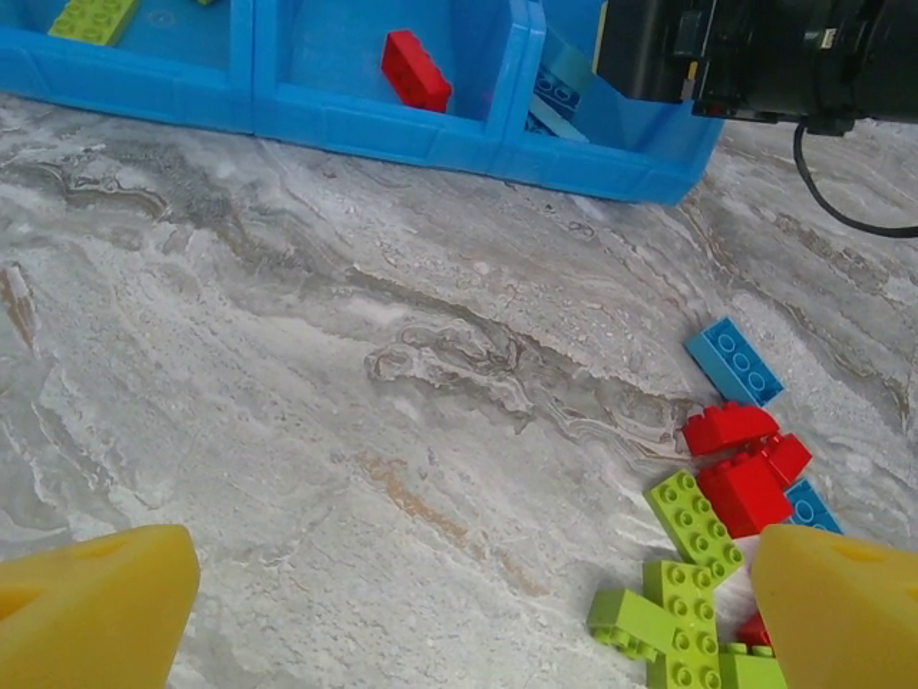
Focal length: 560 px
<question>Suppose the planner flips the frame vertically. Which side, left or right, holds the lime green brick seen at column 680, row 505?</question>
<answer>right</answer>
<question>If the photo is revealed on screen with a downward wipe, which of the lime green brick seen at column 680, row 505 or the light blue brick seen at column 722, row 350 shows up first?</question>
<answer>the light blue brick</answer>
